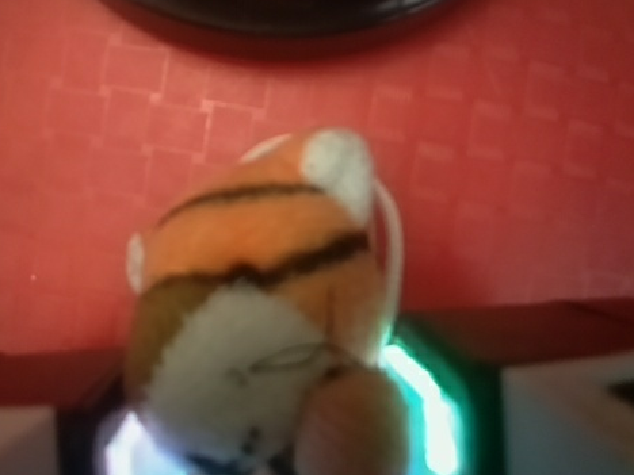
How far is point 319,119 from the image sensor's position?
0.071m

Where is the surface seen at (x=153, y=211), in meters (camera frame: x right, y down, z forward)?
(-0.026, -0.004, 0.069)

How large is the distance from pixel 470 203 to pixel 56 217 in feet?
0.219

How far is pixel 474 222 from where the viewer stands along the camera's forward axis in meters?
0.074

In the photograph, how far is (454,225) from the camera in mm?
73

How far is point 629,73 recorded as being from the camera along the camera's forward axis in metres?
0.075

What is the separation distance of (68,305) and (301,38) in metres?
0.055

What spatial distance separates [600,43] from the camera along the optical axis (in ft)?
0.244

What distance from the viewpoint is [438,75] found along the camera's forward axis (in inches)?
2.83

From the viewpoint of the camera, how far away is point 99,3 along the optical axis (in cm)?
6.7

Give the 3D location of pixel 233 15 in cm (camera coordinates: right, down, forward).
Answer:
(-1.1, -3.0, 5.8)

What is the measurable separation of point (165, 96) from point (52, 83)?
0.019m

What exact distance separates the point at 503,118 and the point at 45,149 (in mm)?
74

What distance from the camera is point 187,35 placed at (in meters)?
0.063

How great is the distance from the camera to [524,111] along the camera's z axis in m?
0.074

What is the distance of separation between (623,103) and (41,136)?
9.7 centimetres

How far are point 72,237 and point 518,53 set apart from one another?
0.078 meters

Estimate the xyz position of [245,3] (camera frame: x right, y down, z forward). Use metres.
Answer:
(-0.009, -0.031, 0.057)
